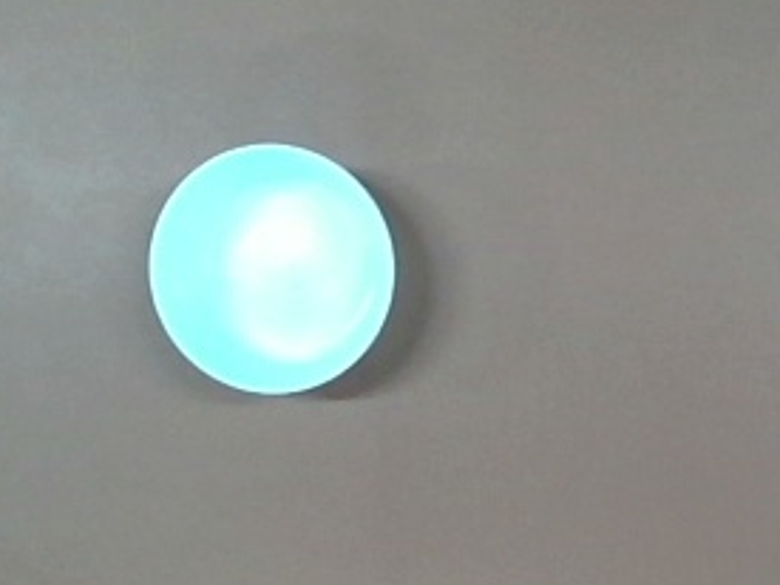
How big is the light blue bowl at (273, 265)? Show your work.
True span ≈ 12.2 cm
Opposite edges: (272, 146), (272, 393)
Apparent span = 393 - 146 = 247 px
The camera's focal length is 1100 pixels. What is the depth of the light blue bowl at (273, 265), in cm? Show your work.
Depth = focal length × true span / apparent span = 1100 × 12.2 / 247 = 54.3 cm
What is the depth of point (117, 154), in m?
0.570
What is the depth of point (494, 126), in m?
0.559
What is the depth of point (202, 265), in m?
0.554
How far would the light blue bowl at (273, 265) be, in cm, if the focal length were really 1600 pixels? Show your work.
Depth = focal length × true span / apparent span = 1600 × 12.2 / 247 = 79.0 cm
